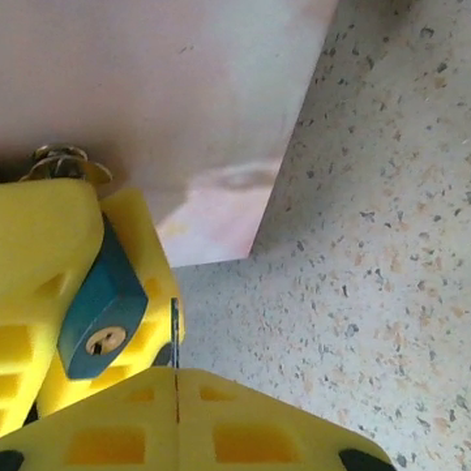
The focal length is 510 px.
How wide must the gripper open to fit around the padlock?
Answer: about 1.3 cm
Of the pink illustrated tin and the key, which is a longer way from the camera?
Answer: the key
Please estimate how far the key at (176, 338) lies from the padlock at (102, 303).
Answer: about 3.1 cm
